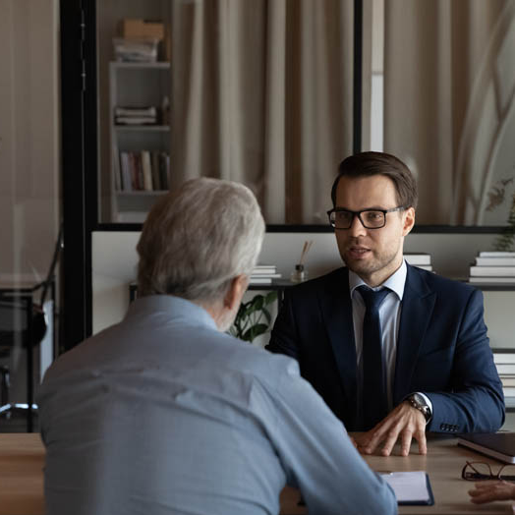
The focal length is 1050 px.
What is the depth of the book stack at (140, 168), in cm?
480.1
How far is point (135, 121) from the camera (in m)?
4.785
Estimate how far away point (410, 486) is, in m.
1.957
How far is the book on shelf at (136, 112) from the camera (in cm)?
478.1
